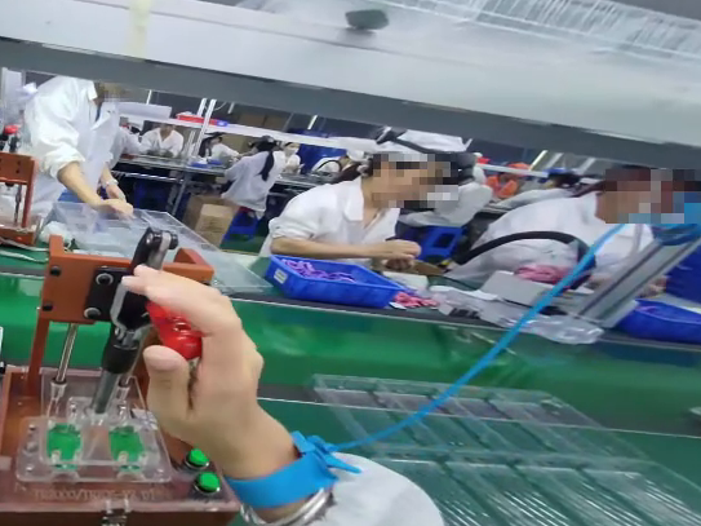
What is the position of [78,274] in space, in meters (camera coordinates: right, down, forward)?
(-0.164, 0.008, 0.242)

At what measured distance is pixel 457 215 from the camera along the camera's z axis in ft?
22.194

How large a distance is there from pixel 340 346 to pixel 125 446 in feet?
4.501

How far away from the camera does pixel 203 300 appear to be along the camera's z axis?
173 millimetres

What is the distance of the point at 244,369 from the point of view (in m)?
0.187

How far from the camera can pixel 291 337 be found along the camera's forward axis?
5.335 ft

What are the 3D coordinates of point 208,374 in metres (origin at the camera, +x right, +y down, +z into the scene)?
(-0.051, 0.064, 0.176)

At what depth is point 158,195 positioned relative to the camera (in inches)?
199.06

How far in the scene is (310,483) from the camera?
229 millimetres

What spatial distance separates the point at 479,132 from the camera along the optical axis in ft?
2.642

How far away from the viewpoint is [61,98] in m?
1.009

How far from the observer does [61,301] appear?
0.805ft

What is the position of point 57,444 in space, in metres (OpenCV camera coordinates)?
(-0.197, 0.194, 0.255)
